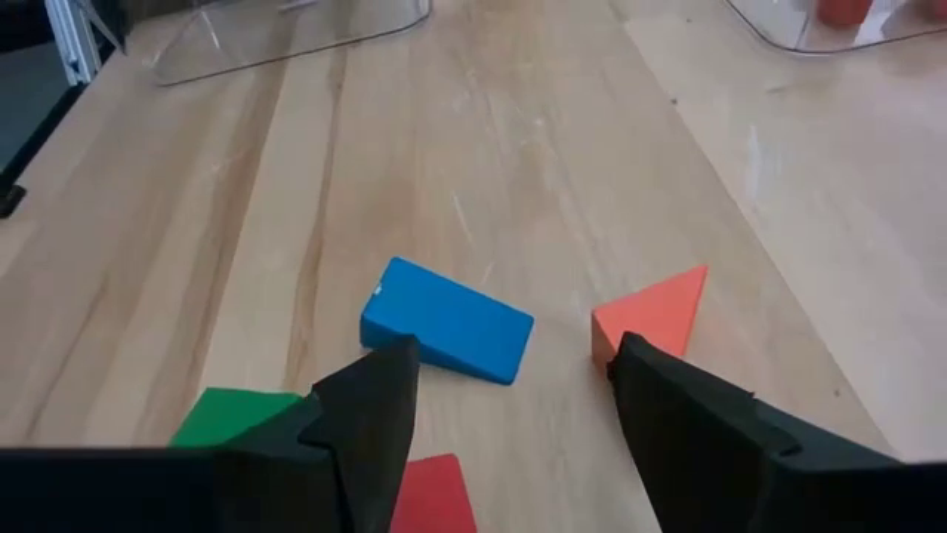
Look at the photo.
Query: Relative to the gripper, is the blue block seen at [449, 341] positioned on the left or the right in this image?
Result: left
Query: Would reaching the orange block seen at [651, 314] require the gripper fingertips to move farther than 9cm in a straight line?
Result: nope
Query: Is it true that advancing the gripper 10cm would make its fingertips undershoot the blue block seen at [449, 341]?
Result: nope
